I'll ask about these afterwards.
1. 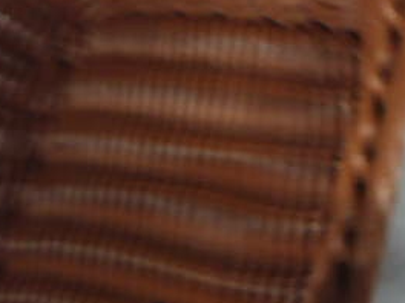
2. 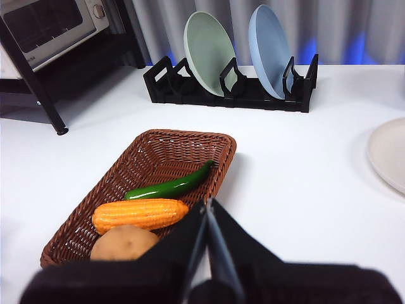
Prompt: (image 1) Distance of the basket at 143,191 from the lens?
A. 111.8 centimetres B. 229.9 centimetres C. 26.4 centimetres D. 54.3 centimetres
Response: C. 26.4 centimetres

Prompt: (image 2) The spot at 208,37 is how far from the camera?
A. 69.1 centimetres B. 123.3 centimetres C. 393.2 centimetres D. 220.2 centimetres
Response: A. 69.1 centimetres

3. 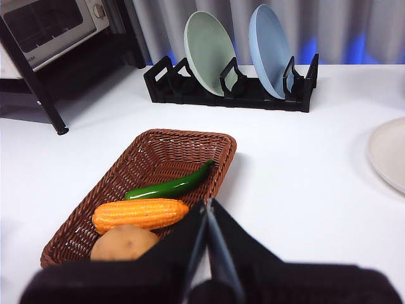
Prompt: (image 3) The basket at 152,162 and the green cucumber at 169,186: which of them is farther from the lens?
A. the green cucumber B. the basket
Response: B. the basket

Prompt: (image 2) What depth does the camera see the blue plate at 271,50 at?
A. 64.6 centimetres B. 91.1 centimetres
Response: A. 64.6 centimetres

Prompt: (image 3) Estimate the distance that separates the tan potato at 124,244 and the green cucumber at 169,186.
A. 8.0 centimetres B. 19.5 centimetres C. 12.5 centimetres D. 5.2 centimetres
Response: C. 12.5 centimetres

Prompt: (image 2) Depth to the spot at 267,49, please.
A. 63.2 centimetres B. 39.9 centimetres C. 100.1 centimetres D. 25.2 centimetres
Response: A. 63.2 centimetres

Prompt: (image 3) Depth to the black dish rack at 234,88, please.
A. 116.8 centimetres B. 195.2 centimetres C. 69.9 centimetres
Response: C. 69.9 centimetres

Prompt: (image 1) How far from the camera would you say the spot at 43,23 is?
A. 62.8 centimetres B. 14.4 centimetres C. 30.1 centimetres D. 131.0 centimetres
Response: C. 30.1 centimetres

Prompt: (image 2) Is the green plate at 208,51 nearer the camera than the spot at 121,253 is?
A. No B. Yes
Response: A. No

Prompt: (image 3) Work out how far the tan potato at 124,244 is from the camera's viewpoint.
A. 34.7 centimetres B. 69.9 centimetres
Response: A. 34.7 centimetres

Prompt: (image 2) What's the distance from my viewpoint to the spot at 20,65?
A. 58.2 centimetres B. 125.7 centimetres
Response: A. 58.2 centimetres

